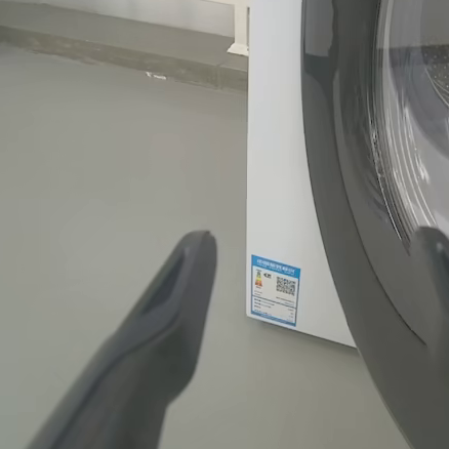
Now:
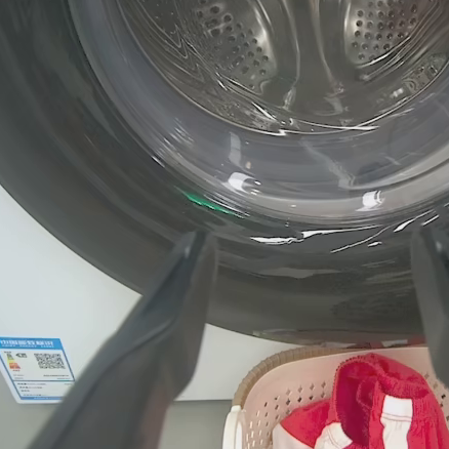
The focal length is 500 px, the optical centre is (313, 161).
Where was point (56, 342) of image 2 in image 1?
[297, 271]
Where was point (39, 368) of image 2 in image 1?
[275, 290]
